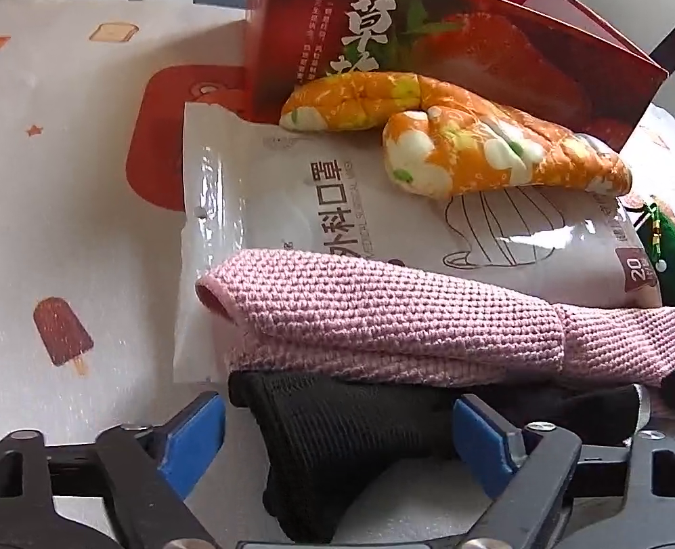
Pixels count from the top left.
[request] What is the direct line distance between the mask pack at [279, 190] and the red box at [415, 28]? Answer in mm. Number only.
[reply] 134
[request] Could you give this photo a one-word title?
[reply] Clutter
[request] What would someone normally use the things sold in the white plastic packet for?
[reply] They are worn over the nose and mouth to help block germs and droplets.
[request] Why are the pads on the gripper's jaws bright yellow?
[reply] They're blue, not yellow.
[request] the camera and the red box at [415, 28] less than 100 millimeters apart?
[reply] No.
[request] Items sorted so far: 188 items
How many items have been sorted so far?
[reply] 188 items
